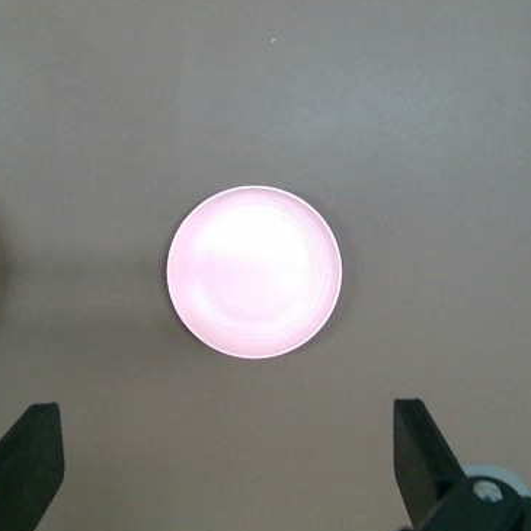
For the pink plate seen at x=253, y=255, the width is 7.7 inches.
